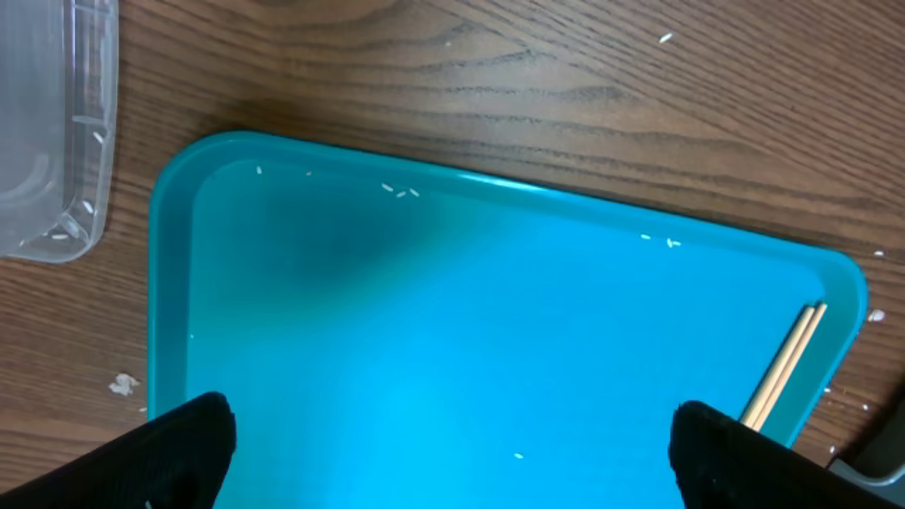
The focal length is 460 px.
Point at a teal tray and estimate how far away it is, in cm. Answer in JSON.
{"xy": [457, 338], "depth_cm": 27.4}
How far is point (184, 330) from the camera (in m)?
0.253
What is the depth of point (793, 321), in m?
0.295
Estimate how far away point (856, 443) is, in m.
0.343
